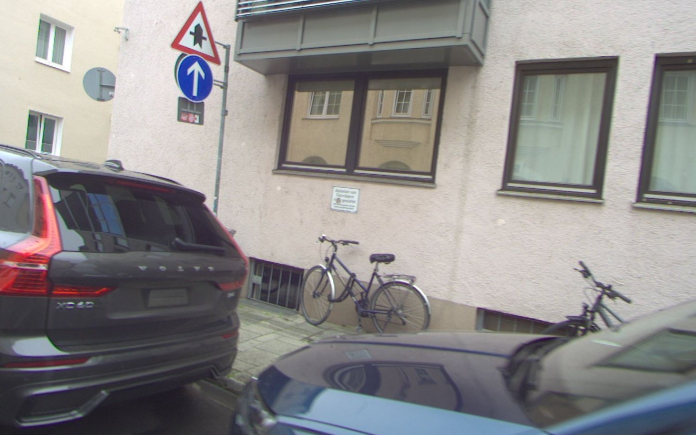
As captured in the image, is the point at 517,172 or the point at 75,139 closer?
the point at 517,172

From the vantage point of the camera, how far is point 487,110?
5.09 meters

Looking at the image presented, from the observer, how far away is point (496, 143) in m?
5.03

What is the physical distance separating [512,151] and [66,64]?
1481cm

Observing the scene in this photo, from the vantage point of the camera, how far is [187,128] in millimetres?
7071

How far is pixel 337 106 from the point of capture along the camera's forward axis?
645 centimetres

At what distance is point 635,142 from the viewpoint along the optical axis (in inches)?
175

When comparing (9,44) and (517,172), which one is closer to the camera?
(517,172)

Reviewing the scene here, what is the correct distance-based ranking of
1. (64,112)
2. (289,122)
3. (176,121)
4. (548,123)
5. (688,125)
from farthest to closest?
(64,112) > (176,121) > (289,122) > (548,123) > (688,125)

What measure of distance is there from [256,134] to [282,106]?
22.4 inches

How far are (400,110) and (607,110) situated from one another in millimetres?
2290

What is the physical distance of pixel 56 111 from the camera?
14209 mm

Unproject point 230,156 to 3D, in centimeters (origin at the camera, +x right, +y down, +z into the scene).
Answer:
(-173, -86, 681)

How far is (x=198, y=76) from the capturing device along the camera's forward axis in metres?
6.14

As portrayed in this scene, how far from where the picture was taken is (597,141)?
4.95 metres

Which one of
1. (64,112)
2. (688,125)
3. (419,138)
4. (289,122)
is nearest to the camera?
(688,125)

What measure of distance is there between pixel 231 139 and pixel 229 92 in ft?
2.21

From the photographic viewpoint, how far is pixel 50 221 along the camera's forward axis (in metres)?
2.34

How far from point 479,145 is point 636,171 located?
1442 mm

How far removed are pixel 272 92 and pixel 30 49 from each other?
1111 centimetres

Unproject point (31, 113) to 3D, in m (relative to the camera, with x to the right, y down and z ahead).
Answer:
(-9.61, -3.02, 13.81)

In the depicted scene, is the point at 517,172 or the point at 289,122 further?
the point at 289,122

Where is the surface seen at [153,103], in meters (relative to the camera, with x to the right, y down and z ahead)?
(-3.26, -1.83, 7.69)
